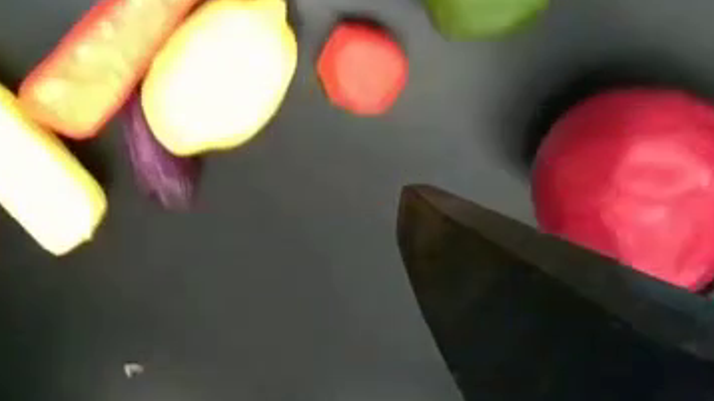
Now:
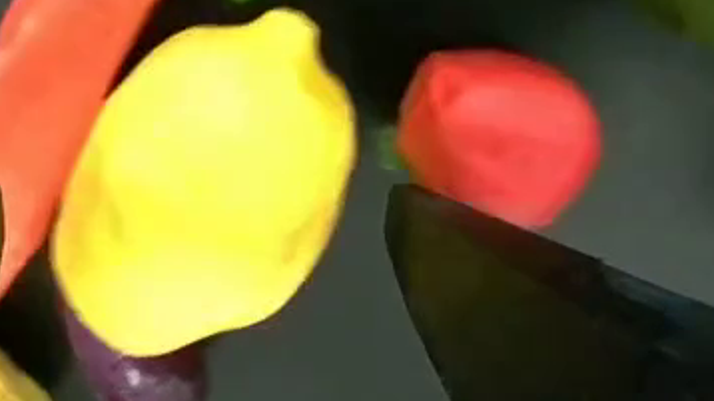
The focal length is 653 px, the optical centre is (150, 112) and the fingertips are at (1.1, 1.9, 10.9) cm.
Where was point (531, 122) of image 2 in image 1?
[375, 64]
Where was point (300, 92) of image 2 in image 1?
[275, 33]
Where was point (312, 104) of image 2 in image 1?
[280, 39]
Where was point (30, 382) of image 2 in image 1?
[96, 182]
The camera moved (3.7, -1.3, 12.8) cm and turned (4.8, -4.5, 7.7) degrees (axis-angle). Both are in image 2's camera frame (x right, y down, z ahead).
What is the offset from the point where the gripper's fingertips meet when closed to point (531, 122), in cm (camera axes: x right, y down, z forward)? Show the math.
In image 1: (375, 64)
Lens distortion: small
Corrected for the turn = (375, 64) rotated by (-4.8, 4.5, -7.7) degrees = (428, 84)
Parallax in x = 428 - 531 = -103 px
Pixels from centre = 428 - 150 = 278 px
Depth = (focal length · move right - pixels from centre · move ahead) / parallax = (653 · 3.7 - 278 · 12.8) / (-103) = (2416.1 - 3558.4) / (-103) = -1142.3 / (-103) = 11.1 cm
Right of the camera = (x - centre x) · depth / focal length = (531 - 150) · 11.1 / 653 = 6.5 cm
Down from the camera = (y - centre y) · depth / focal length = (122 - 112) · 11.1 / 653 = 0.2 cm
From the fingertips = (right, down, depth) - fingertips = (6.5, 0.2, 11.1) - (1.1, 1.9, 10.9) = (5.4, -1.7, 0.2) cm
Is that point where the fingertips would close? no
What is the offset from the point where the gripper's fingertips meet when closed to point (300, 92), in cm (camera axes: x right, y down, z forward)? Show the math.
In image 1: (275, 33)
Lens distortion: small, but the parallax is too slight for a reliable depth
Depth by eye ≈ 10.8 cm
Right of the camera = (x - centre x) · depth / focal length = (300 - 150) · 10.8 / 653 = 2.5 cm
Down from the camera = (y - centre y) · depth / focal length = (92 - 112) · 10.8 / 653 = -0.3 cm
From the fingertips = (right, down, depth) - fingertips = (2.5, -0.3, 10.8) - (1.1, 1.9, 10.9) = (1.4, -2.2, -0.1) cm
Is that point where the fingertips would close? no
